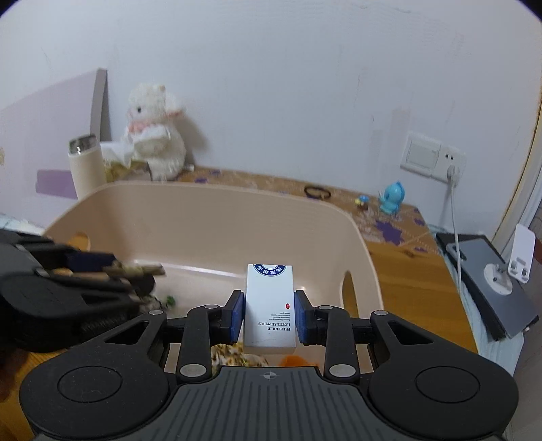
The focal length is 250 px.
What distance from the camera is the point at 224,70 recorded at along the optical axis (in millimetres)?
459

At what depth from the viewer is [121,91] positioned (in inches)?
19.86

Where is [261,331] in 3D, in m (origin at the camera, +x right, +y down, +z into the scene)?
(-0.005, 0.048, 0.124)

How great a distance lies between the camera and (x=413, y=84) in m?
0.401

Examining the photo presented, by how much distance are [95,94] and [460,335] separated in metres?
0.921

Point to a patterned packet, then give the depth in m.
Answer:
(234, 353), 0.209 m

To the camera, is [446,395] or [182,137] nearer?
[446,395]

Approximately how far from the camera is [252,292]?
13.8 centimetres

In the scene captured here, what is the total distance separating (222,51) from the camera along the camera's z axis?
0.432 metres

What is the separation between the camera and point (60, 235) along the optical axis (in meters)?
0.194

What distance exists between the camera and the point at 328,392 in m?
0.049

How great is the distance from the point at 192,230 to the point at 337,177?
0.396 metres

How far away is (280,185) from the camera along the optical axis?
55.4 cm

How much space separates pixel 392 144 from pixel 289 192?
0.860 ft

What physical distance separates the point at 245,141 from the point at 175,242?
34.9 centimetres

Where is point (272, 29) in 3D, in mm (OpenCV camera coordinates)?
(2, -432, 389)

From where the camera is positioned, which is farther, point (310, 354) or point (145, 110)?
point (145, 110)

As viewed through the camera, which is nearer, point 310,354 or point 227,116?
point 310,354
